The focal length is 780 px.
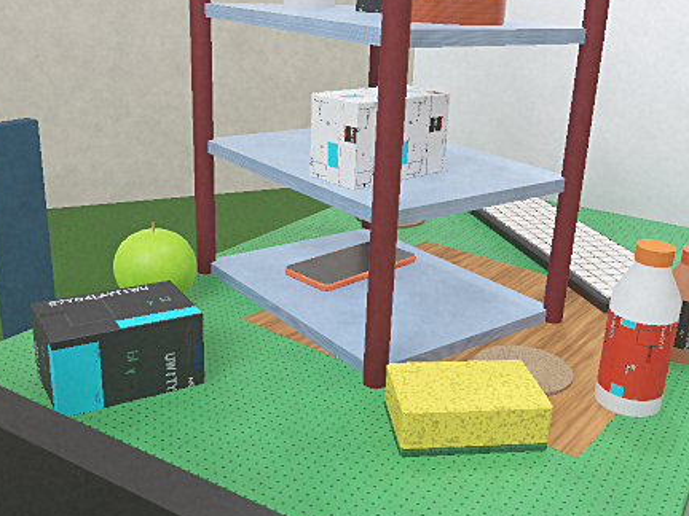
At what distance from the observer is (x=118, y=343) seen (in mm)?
611

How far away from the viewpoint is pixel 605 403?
64.7cm

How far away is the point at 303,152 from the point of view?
2.657ft

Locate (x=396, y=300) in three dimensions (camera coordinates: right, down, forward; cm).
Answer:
(5.4, 4.4, 81.1)

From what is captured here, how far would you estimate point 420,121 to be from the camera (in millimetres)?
712

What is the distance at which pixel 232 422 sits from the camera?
0.609 m

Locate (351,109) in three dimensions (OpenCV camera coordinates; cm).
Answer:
(0.6, -12.6, 65.8)

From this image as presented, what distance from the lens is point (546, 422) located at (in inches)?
22.65

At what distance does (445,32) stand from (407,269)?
34.8cm

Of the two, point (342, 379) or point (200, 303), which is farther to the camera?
point (200, 303)

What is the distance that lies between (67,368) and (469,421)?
0.997 feet

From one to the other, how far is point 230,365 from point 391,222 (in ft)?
0.666

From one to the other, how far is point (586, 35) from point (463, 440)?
38.6 cm

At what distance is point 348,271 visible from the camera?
0.859 meters

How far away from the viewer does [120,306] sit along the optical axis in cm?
64.6
